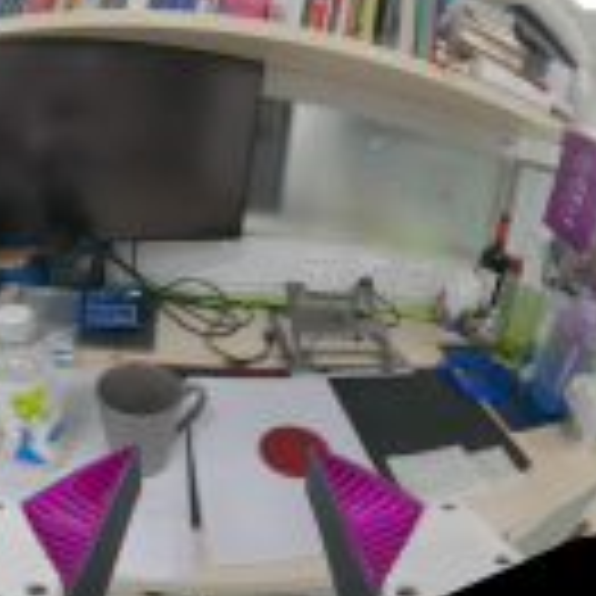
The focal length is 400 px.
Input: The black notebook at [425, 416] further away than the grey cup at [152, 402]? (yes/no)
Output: yes
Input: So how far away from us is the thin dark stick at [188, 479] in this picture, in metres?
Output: 0.380 m
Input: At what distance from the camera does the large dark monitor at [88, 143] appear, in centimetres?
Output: 49.2 cm
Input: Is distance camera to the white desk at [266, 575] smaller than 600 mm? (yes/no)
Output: yes
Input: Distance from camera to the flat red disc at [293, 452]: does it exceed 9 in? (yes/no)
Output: yes
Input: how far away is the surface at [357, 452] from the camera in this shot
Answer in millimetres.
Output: 467 mm
